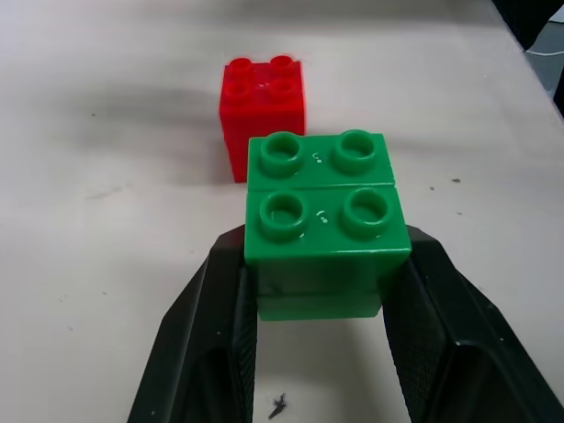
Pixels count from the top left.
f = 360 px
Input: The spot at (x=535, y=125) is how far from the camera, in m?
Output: 0.165 m
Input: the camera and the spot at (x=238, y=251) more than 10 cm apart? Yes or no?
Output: No
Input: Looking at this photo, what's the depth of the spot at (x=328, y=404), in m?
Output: 0.097 m
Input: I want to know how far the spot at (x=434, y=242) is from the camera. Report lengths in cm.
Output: 7.8 cm
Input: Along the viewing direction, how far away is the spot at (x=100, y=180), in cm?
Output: 15.6 cm
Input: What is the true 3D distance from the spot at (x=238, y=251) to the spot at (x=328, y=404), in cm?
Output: 5.3 cm
